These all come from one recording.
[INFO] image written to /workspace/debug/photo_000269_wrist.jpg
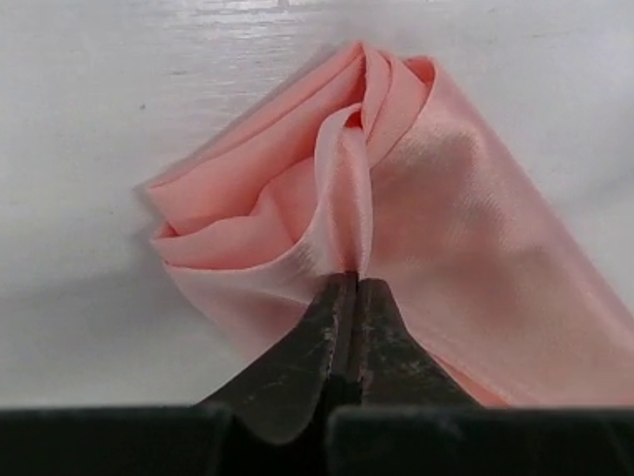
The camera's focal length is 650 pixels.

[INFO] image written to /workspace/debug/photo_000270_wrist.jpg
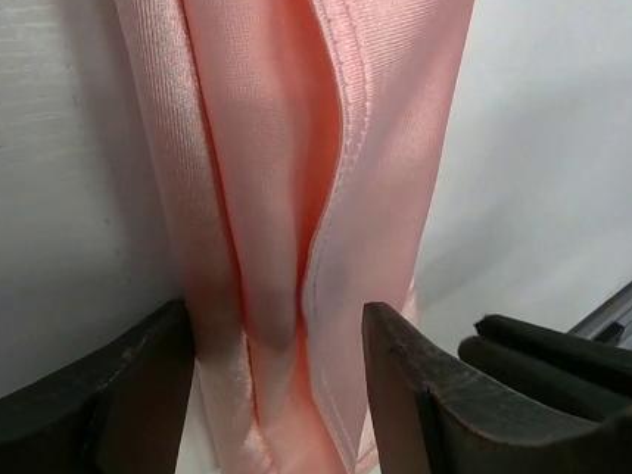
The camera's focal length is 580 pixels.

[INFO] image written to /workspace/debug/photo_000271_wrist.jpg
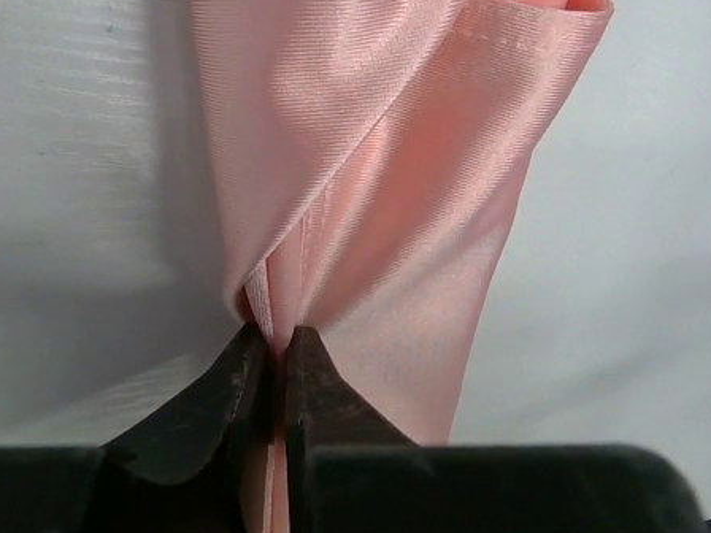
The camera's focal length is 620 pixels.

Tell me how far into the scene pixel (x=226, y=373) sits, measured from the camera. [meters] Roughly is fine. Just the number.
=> 0.11
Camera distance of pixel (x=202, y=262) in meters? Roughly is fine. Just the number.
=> 0.14
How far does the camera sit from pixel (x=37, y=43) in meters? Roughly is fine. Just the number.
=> 0.10
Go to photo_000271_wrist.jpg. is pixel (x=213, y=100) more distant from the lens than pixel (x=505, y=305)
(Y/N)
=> N.
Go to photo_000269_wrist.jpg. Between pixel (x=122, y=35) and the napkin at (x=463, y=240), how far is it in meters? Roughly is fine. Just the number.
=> 0.10
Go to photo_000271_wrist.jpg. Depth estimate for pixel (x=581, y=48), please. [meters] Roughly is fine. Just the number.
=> 0.14
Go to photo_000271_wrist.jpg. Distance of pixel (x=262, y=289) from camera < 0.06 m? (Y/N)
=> N.
